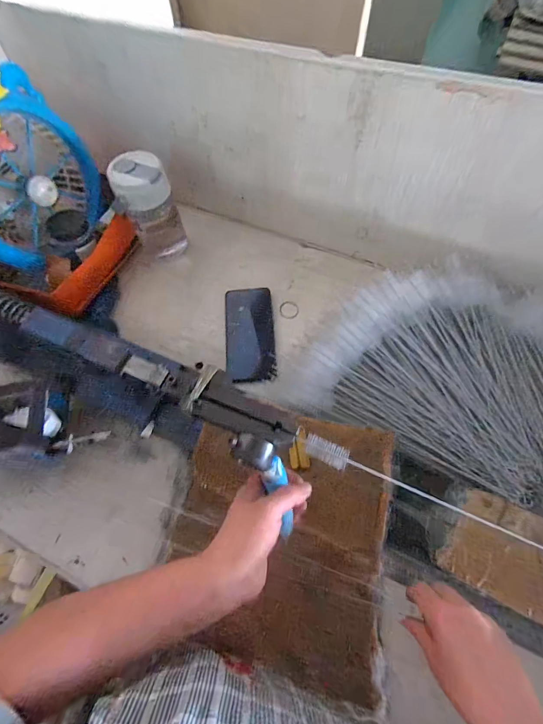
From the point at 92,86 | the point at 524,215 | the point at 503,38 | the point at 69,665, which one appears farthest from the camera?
the point at 503,38

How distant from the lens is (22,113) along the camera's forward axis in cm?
43.6

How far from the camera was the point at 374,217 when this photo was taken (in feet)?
1.669

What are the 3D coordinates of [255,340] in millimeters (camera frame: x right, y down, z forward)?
(-25, -33, 511)

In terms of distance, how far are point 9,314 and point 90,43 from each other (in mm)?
405

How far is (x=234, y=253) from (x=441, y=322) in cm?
38.0

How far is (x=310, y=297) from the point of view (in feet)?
1.806

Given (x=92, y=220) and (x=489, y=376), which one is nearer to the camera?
(x=489, y=376)

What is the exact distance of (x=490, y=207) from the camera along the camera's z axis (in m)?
0.414

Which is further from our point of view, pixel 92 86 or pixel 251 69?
pixel 92 86

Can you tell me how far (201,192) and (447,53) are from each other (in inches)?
97.53

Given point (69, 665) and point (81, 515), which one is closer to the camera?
point (69, 665)

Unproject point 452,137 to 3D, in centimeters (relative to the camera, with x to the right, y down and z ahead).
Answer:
(20.9, -25.8, 37.8)

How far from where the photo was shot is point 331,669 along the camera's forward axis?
34.6 cm

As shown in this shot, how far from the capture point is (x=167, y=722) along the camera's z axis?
0.678ft

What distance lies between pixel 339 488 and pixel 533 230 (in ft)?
1.318

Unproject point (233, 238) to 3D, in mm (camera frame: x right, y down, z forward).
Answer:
(-72, -234, 617)

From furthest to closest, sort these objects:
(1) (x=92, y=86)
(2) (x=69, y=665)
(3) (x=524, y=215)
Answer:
(1) (x=92, y=86), (3) (x=524, y=215), (2) (x=69, y=665)

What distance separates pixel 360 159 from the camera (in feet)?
1.467

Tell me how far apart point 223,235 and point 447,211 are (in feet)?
1.220

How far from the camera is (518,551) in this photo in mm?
354

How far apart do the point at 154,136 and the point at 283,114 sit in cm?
22.1

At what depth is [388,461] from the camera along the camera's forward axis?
38.4 centimetres
